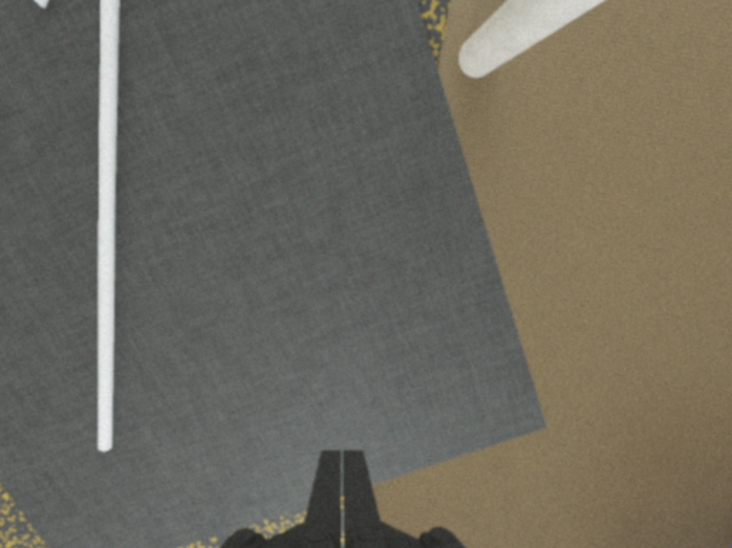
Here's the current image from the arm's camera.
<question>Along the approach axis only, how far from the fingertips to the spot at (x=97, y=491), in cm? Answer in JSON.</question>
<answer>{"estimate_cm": 11.9}</answer>
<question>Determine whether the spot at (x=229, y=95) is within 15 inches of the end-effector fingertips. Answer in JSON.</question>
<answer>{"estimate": true}</answer>
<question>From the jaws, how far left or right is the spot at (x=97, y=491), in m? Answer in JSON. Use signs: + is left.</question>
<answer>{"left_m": 0.149}</answer>
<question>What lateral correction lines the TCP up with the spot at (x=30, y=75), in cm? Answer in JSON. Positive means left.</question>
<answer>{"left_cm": 14.2}</answer>
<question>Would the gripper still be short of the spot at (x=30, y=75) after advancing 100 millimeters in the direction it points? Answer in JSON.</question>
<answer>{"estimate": false}</answer>
